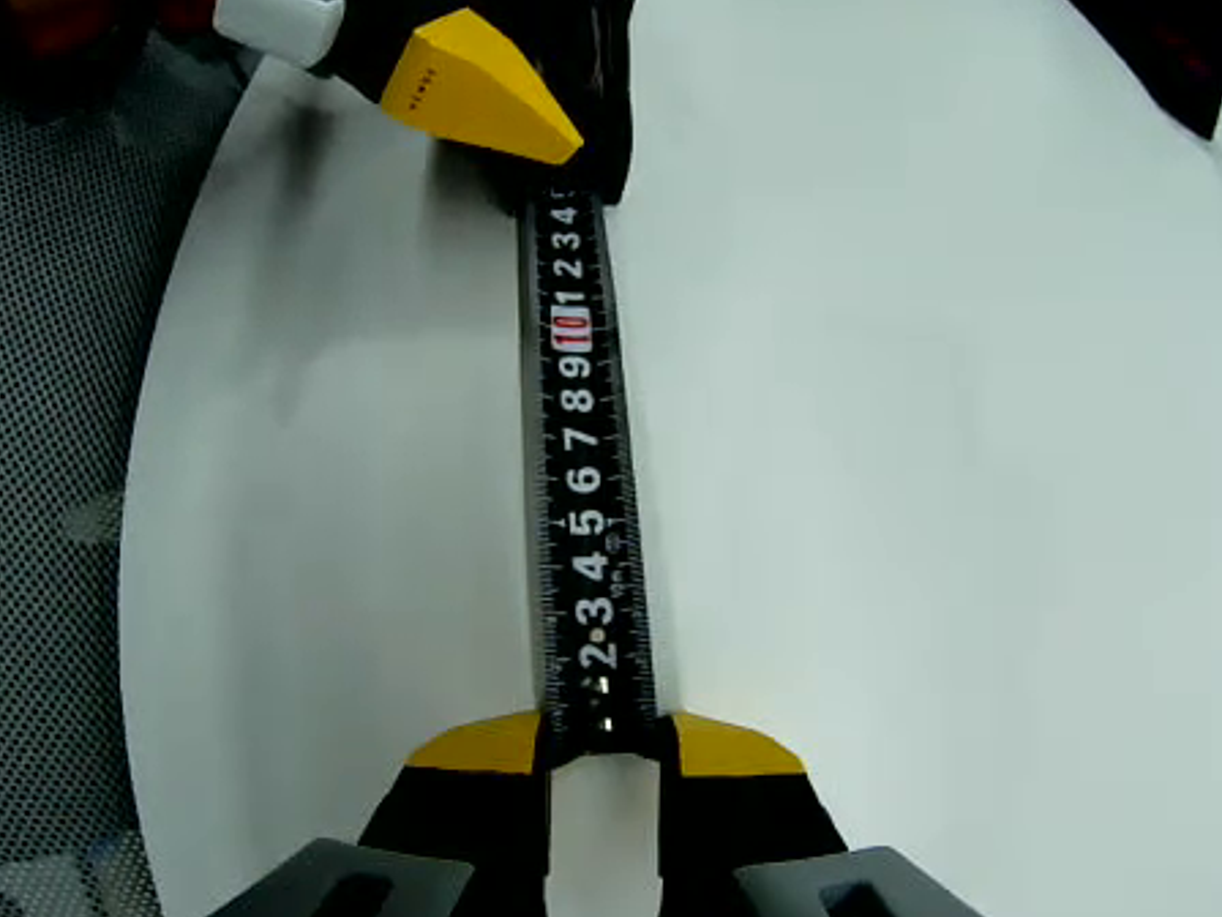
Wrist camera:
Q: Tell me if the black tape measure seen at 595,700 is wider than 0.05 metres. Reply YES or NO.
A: NO
